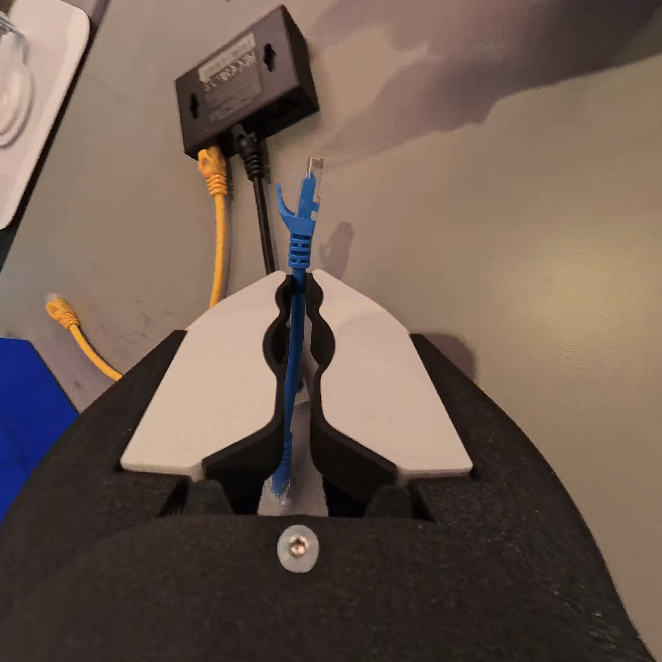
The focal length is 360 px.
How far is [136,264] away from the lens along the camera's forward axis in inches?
9.89

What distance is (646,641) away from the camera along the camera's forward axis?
0.478 feet

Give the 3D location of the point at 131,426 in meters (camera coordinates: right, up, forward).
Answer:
(-0.039, -0.018, 0.069)

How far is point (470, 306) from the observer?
0.544 feet

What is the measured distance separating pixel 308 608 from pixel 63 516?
0.131 feet

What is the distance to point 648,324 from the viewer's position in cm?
14.3

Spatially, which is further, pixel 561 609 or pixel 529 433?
pixel 529 433

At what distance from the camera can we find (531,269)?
15.7cm

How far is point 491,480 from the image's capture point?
0.222 ft

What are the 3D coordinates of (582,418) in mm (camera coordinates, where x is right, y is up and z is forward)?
(96, -32, 151)

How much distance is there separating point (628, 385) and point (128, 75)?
1.228 ft

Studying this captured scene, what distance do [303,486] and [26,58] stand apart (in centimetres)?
47.7

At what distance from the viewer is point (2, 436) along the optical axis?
21.4 centimetres

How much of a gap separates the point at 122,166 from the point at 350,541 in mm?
310

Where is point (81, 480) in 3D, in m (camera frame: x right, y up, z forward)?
(-0.042, -0.025, 0.060)

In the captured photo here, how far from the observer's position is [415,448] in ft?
0.233

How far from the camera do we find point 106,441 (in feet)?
0.217

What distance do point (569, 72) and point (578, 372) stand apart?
0.409 feet

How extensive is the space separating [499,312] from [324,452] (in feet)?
0.388

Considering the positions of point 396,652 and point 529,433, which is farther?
point 529,433
